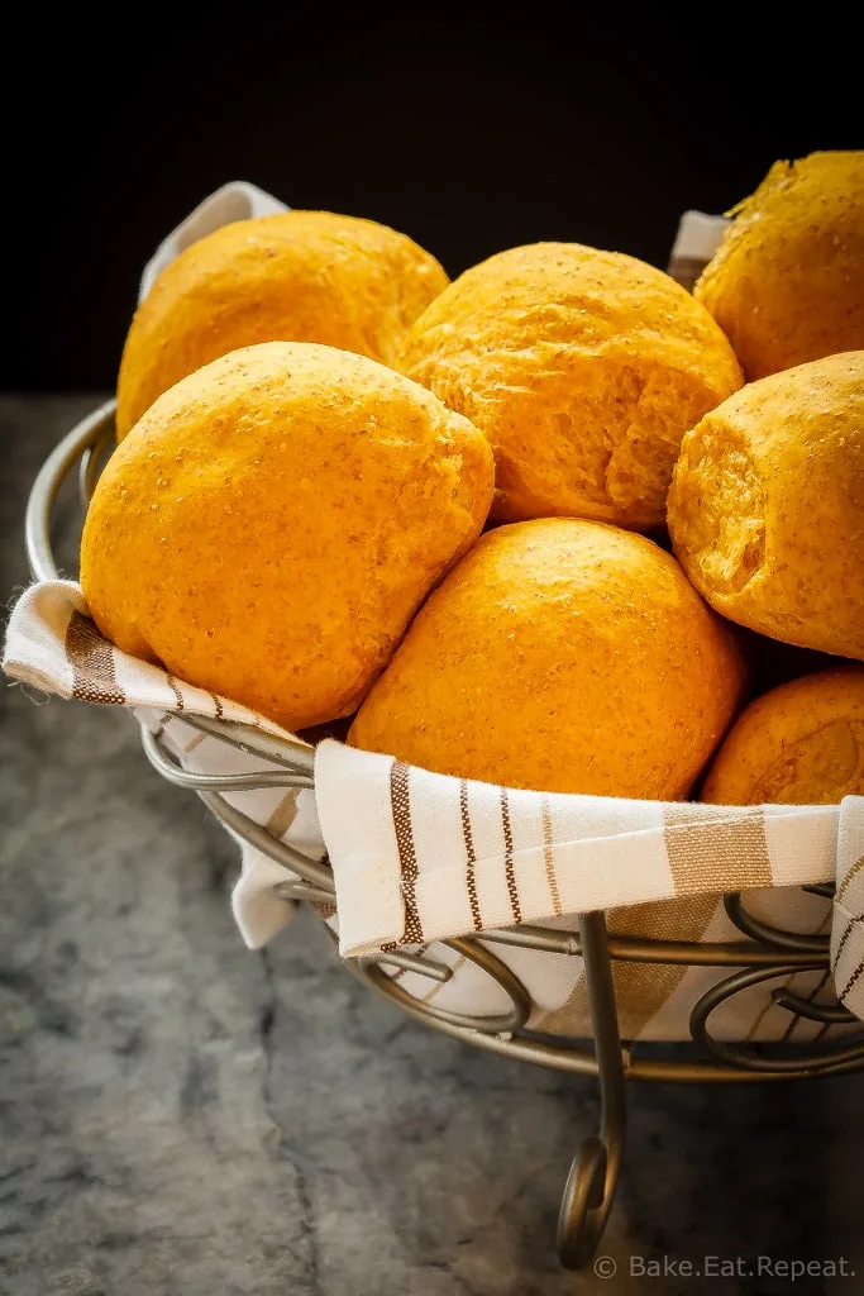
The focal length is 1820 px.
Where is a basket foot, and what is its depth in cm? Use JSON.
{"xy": [612, 1114], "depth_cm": 32.1}
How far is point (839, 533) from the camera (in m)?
0.297
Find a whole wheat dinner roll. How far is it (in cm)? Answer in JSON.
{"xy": [280, 525], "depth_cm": 30.1}
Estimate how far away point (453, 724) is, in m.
0.301
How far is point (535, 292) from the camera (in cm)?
33.9
